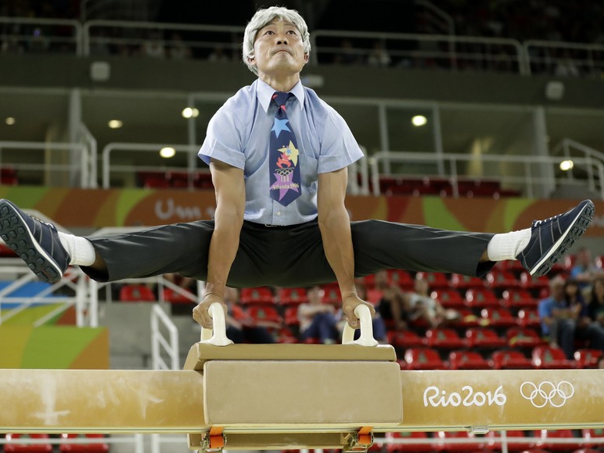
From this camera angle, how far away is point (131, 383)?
6079mm

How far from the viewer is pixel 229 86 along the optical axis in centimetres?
2960

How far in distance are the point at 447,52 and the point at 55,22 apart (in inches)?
335

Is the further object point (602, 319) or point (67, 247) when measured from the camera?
point (602, 319)

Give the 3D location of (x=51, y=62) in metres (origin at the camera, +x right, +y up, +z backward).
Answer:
(-3.78, 2.47, -28.90)

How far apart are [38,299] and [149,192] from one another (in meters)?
8.12

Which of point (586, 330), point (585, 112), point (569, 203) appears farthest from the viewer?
point (585, 112)

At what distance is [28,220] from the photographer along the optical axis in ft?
19.1

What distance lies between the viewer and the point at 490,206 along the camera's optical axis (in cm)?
2567

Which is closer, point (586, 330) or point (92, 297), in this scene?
point (92, 297)

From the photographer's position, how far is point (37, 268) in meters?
5.93

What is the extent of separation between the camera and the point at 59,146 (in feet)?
83.1

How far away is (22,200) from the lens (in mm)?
23682

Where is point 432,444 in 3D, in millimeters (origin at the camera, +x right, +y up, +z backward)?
(1068, -1786, -15710)

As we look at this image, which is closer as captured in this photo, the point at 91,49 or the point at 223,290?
the point at 223,290

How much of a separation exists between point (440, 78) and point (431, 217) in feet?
20.6

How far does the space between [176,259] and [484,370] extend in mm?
1128

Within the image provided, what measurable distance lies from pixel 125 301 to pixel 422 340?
10.5 ft

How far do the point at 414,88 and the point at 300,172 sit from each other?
24.2 metres

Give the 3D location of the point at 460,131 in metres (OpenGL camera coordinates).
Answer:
(2.83, 1.70, -34.36)

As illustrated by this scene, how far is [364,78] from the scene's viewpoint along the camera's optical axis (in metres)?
30.5

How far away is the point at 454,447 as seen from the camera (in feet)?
51.9

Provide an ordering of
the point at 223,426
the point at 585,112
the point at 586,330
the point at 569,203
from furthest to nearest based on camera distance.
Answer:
the point at 585,112 → the point at 569,203 → the point at 586,330 → the point at 223,426
